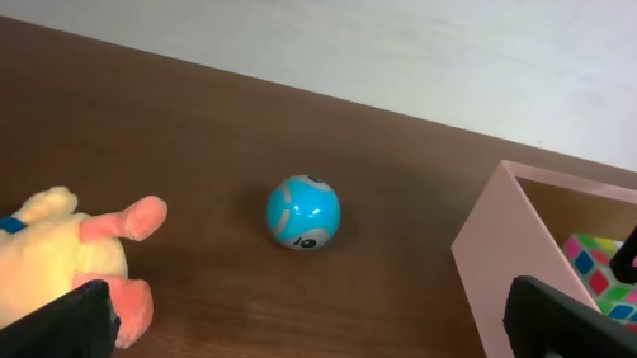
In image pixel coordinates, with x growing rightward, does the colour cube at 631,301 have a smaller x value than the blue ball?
No.
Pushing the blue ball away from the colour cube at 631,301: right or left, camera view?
Left.
